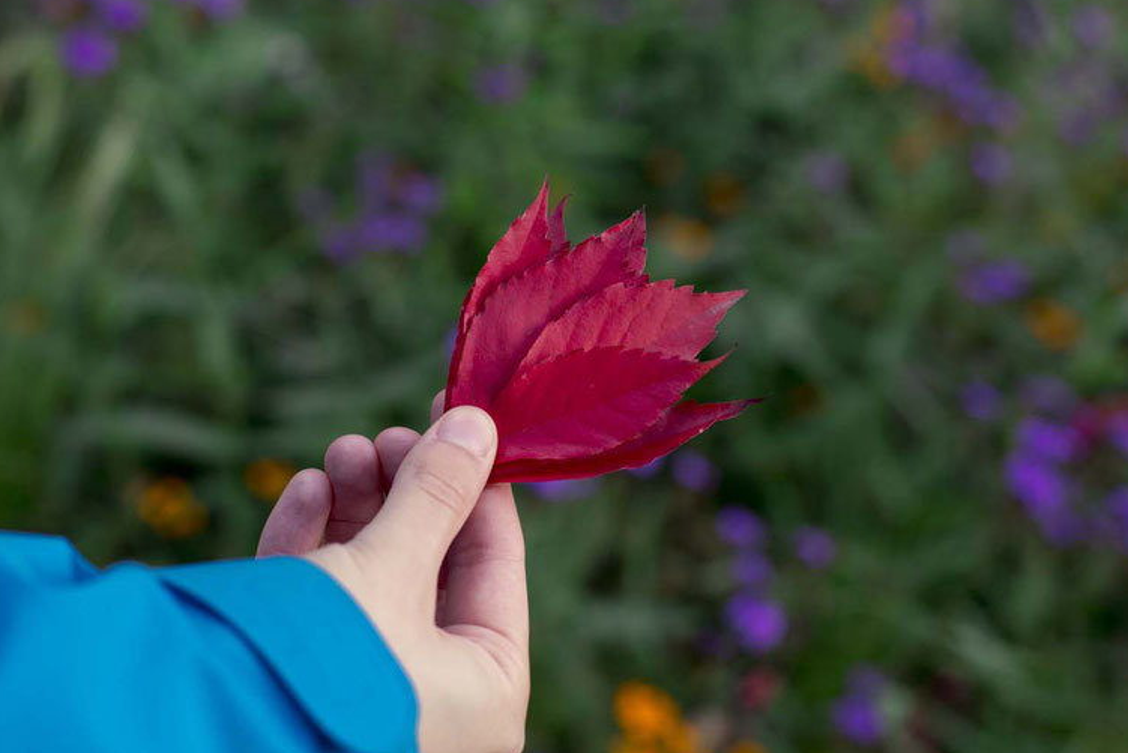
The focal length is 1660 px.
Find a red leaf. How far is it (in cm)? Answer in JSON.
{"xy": [582, 350], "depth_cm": 59.3}
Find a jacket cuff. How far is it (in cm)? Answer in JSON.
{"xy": [323, 678], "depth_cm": 55.5}
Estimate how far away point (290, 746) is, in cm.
54.9
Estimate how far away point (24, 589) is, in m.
0.535
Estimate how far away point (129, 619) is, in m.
0.541
